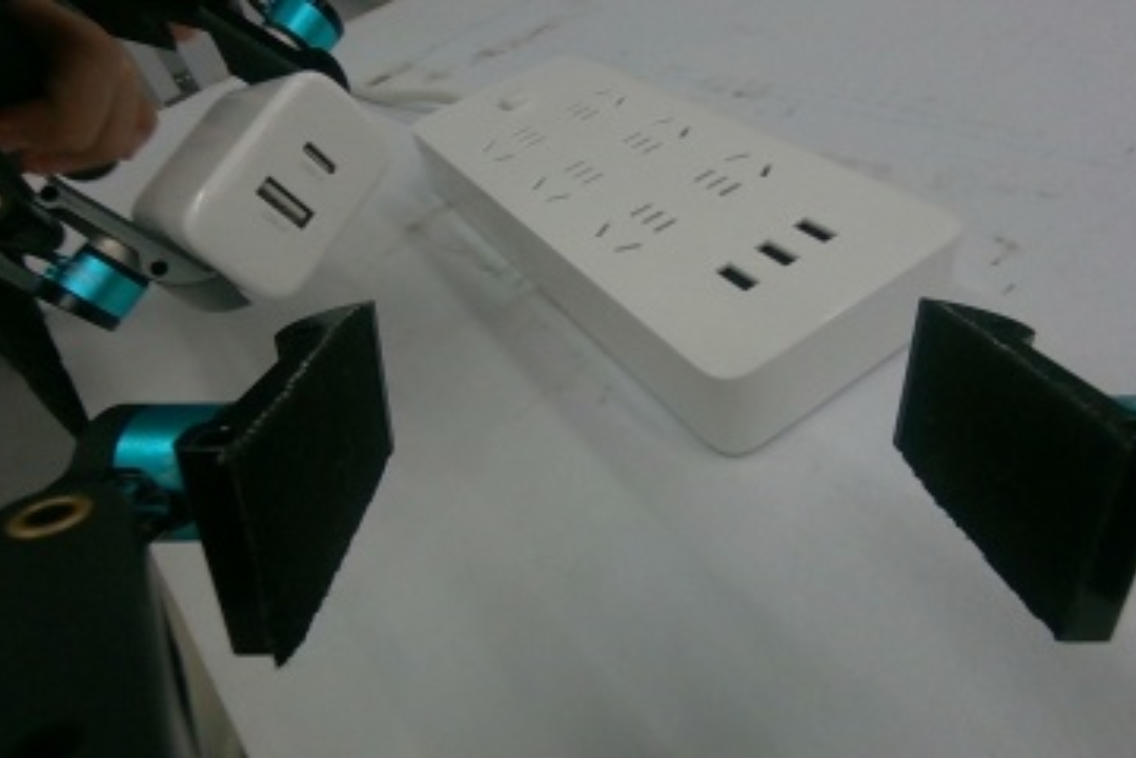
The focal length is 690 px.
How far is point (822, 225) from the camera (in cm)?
19.1
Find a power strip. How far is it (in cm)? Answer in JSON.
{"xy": [739, 263], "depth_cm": 18.7}
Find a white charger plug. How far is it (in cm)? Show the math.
Location: (263, 184)
Edge pixels: (206, 260), (336, 86)
Apparent size = sqrt((336 - 206)^2 + (260 - 86)^2) = 217 px
True size ≈ 4.7 cm
Distance = focal length * true size / apparent size = 690 * 4.7 / 217 = 14.9 cm
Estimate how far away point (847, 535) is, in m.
0.16
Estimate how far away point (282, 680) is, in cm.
16.1
